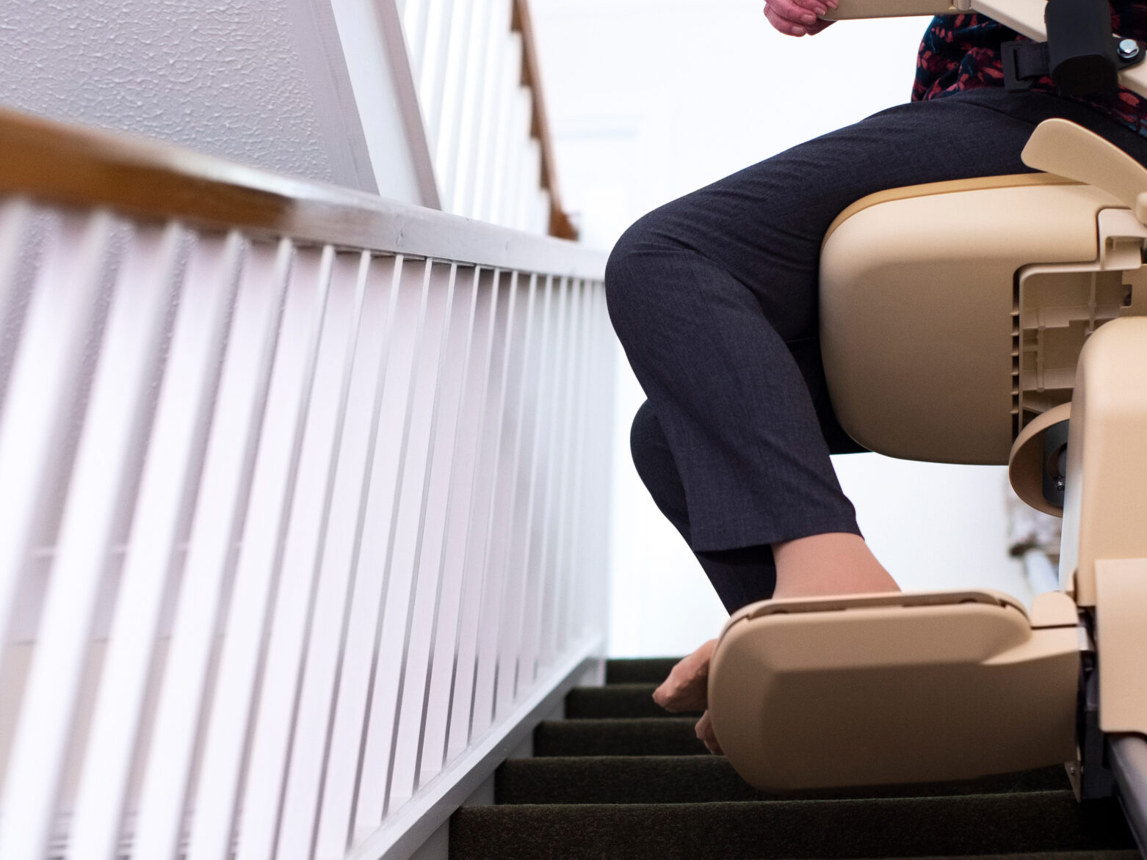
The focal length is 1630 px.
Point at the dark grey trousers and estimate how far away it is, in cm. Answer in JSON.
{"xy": [765, 321], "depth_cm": 178.5}
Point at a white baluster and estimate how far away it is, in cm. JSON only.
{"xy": [190, 671], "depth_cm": 142.6}
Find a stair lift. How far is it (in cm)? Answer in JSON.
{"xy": [1077, 423], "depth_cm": 166.7}
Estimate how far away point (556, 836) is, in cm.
199.3
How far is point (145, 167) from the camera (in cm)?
132.8
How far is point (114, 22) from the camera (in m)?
2.25
